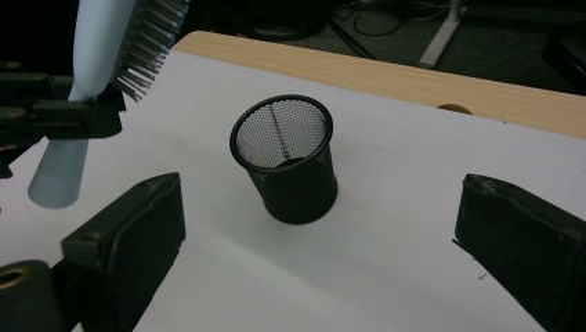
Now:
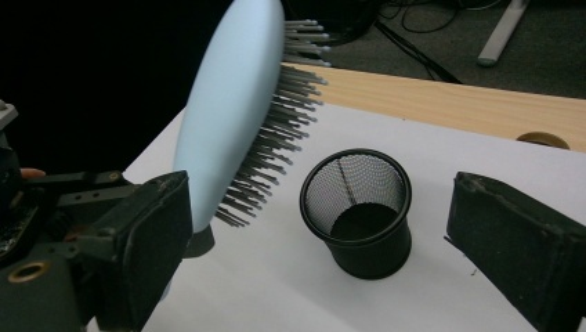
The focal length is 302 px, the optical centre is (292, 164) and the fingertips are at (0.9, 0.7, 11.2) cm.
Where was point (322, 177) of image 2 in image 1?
[254, 122]
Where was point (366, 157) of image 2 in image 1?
[297, 103]
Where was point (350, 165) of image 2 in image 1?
[282, 112]
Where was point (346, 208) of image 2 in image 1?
[280, 161]
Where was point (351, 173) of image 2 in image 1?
[284, 122]
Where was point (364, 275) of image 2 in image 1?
[290, 220]
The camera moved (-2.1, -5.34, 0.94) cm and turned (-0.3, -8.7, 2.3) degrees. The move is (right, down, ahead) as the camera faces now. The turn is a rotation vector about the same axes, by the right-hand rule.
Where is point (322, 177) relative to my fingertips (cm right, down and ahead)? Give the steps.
Match in image 1: (254, 122)
Lens distortion: small
With the camera's turn undone = (254, 122) rotated by (0.3, 8.7, -2.3) degrees = (298, 121)
Parallax in y = 121 - 177 = -56 px
Pixels from centre = 121 - 164 = -43 px
Depth = (focal length * move down - pixels from centre * move ahead) / parallax = (302 * (-5.34) - (-43) * 0.94) / (-56) = (-1612.68 - (-40.42)) / (-56) = -1572.26 / (-56) = 28.1 cm
Right of the camera = (x - centre x) * depth / focal length = (322 - 292) * 28.1 / 302 = 2.8 cm
Down from the camera = (y - centre y) * depth / focal length = (177 - 164) * 28.1 / 302 = 1.2 cm
Offset = (right, down, depth) - fingertips = (2.8, 1.2, 28.1) - (0.9, 0.7, 11.2) = (1.9, 0.5, 16.9) cm
Between the fingers? no
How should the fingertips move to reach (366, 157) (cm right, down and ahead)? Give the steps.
Match in image 1: (297, 103)
Lens distortion: small
With the camera's turn undone = (297, 103) rotated by (0.3, 8.7, -2.3) degrees = (341, 99)
Parallax in y = 99 - 157 = -58 px
Pixels from centre = 99 - 164 = -65 px
Depth = (focal length * move down - pixels from centre * move ahead) / parallax = (302 * (-5.34) - (-65) * 0.94) / (-58) = (-1612.68 - (-61.1)) / (-58) = -1551.58 / (-58) = 26.8 cm
Right of the camera = (x - centre x) * depth / focal length = (366 - 292) * 26.8 / 302 = 6.6 cm
Down from the camera = (y - centre y) * depth / focal length = (157 - 164) * 26.8 / 302 = -0.6 cm
Offset = (right, down, depth) - fingertips = (6.6, -0.6, 26.8) - (0.9, 0.7, 11.2) = (5.7, -1.3, 15.6) cm
Between the fingers? no
